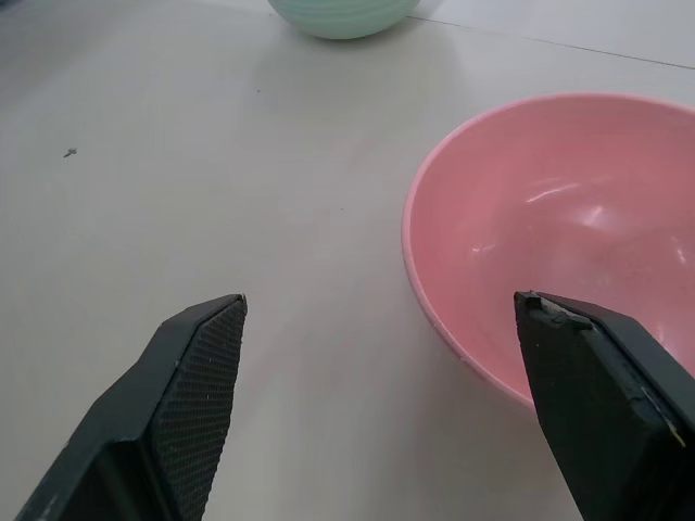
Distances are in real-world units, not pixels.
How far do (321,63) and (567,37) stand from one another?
0.166m

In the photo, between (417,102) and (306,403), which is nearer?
(306,403)

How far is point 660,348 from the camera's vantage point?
0.067m

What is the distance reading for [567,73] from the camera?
0.264 meters

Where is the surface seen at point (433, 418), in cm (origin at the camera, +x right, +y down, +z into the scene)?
(3.6, 6.1, 16.5)

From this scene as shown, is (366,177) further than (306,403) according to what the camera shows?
Yes

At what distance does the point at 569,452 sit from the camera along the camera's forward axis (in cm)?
7.5

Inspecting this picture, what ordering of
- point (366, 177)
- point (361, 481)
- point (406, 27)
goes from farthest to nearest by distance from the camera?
1. point (406, 27)
2. point (366, 177)
3. point (361, 481)

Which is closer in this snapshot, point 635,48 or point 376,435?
point 376,435

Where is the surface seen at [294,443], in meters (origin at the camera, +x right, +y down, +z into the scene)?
(-0.018, 0.072, 0.166)

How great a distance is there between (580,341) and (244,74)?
29.8 cm

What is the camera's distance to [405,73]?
284mm

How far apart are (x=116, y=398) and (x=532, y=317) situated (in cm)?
8.0

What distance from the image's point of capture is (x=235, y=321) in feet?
0.318

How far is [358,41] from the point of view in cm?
30.8

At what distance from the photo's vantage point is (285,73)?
11.84 inches

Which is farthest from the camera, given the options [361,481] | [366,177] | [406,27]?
[406,27]

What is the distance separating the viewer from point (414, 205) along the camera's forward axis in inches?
5.90

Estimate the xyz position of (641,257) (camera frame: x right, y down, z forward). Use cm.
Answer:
(12.6, -0.1, 17.8)

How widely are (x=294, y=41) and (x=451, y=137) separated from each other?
0.209m

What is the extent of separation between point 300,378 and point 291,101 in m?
0.187

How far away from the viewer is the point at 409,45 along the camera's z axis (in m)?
0.299
